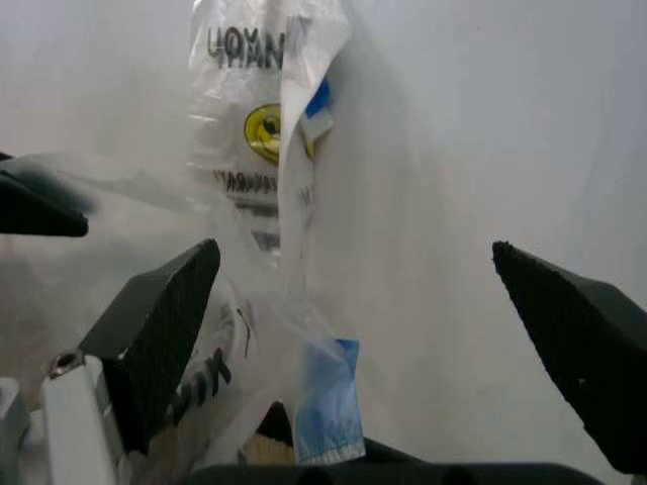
How much distance separates the camera from pixel (225, 115) (inches)? Round it. Answer in a sentence.
I'd estimate 18 inches.
distance from pixel (545, 210) to pixel (569, 222) (inches)? Round it. Answer in a sentence.
That's roughly 1 inch.
Estimate the camera's range to pixel (395, 133). Measure in inches. Round it. Answer in a sentence.
I'd say 16 inches.
Say the depth of pixel (569, 222). Measure in inches. Round it. Tell me briefly.
15 inches from the camera.
For pixel (413, 439) and pixel (545, 210), which is farther from the camera? Tell me briefly.
Looks like pixel (413, 439).
In the actual world, pixel (395, 133) is how far from pixel (445, 212) (inches)? Round it. Tell me briefly.
Estimated: 4 inches.
Determine whether pixel (390, 226) is located at a distance greater than 8.1 inches from the camera.
yes
